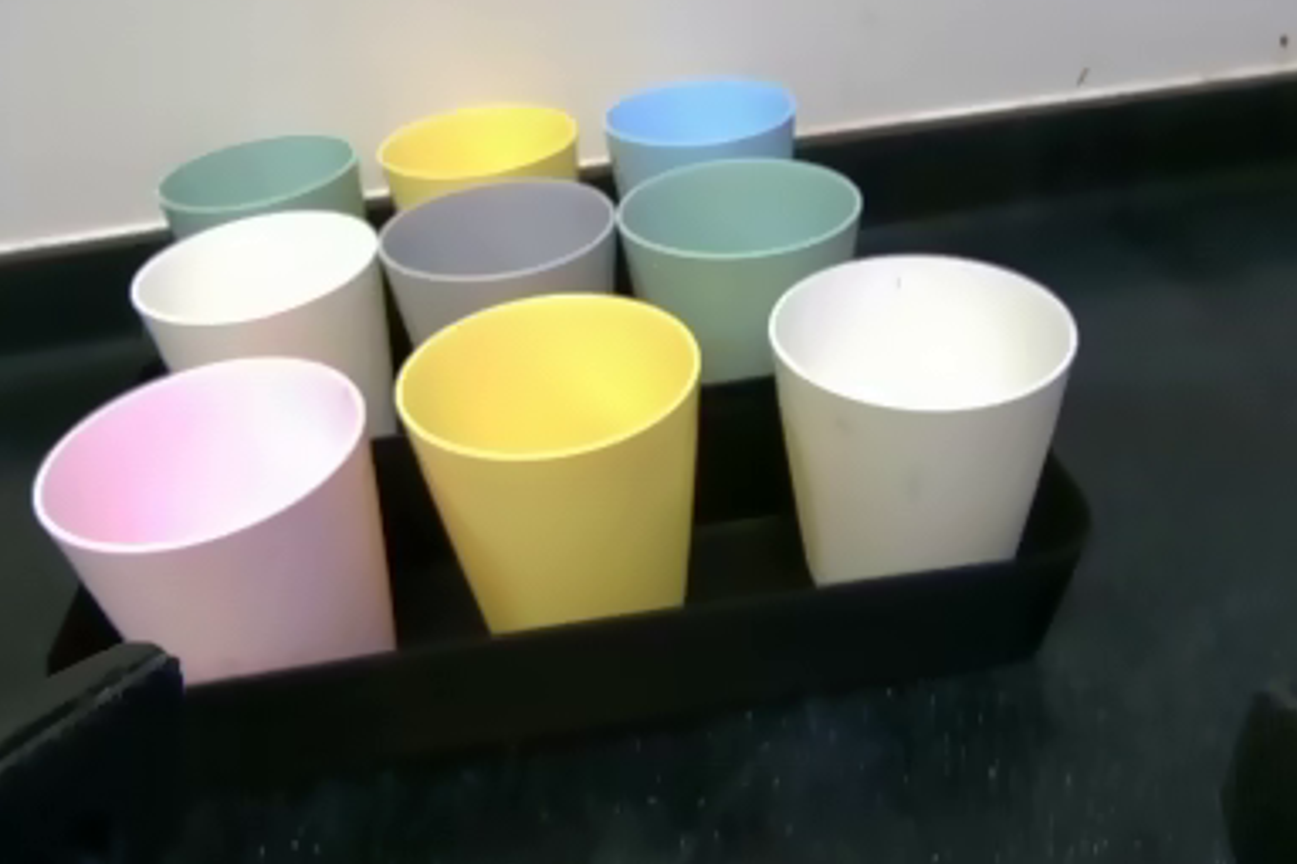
How wide does the hand have to open to take the pink cup?
[a] 68 millimeters [b] 141 millimeters

[a] 68 millimeters

